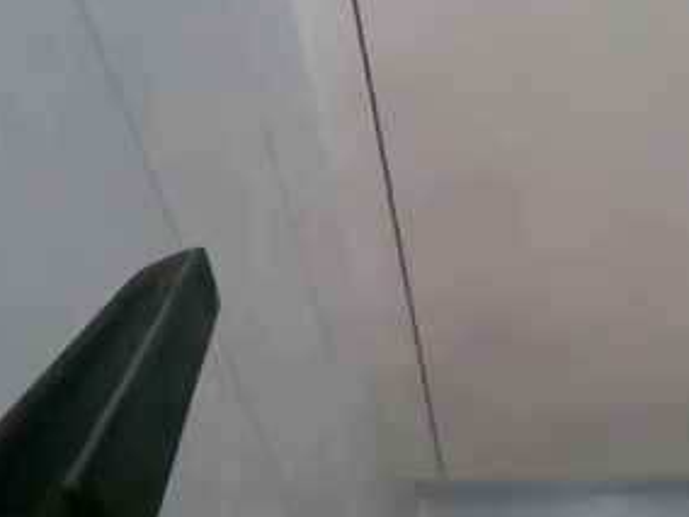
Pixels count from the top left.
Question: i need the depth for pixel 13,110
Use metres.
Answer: 0.271 m

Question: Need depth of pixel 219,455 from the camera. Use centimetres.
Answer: 39.0 cm

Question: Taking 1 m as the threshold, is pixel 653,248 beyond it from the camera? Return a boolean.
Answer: False

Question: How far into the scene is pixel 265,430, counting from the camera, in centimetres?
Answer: 44.1 cm

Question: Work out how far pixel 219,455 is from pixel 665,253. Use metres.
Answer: 0.369 m

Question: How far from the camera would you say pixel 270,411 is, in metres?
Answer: 0.450 m

